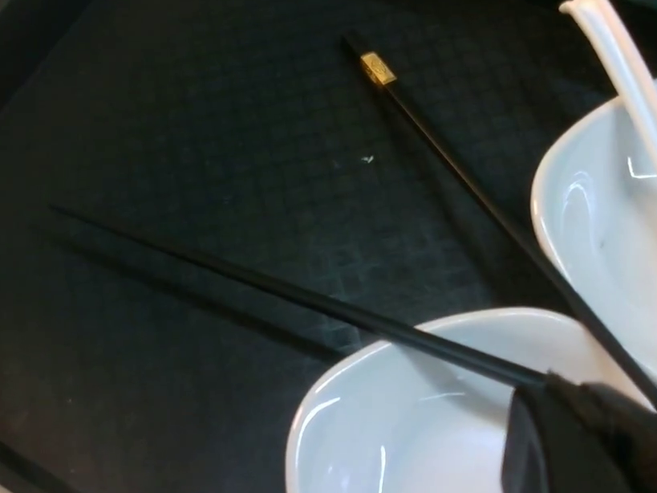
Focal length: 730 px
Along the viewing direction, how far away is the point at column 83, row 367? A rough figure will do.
28cm
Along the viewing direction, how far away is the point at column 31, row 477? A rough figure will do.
26cm
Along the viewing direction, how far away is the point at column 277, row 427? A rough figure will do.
27cm
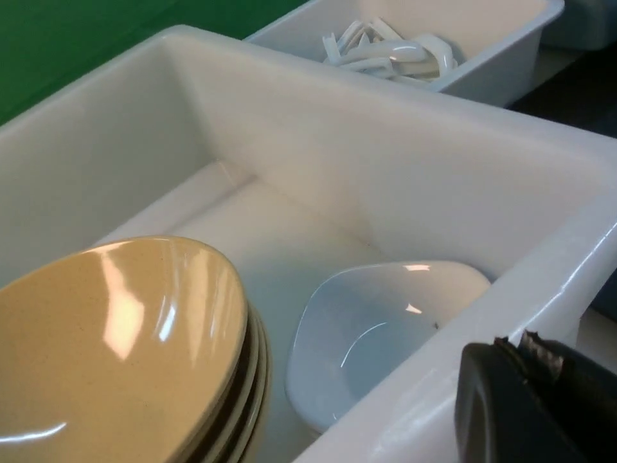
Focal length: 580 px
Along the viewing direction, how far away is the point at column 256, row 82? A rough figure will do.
49cm
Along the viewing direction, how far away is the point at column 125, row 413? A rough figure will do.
37cm
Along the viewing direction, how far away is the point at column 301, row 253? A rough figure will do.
51cm
